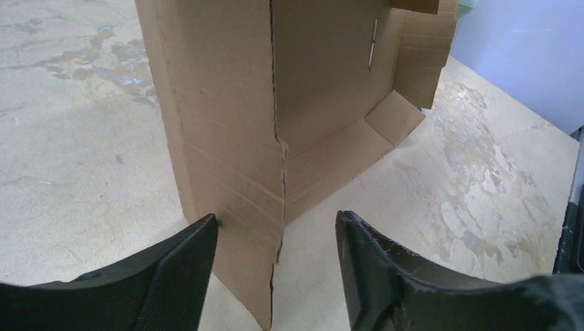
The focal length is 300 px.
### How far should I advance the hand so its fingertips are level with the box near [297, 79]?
16.0 centimeters.

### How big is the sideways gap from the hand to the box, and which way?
Right 0.9 centimeters.

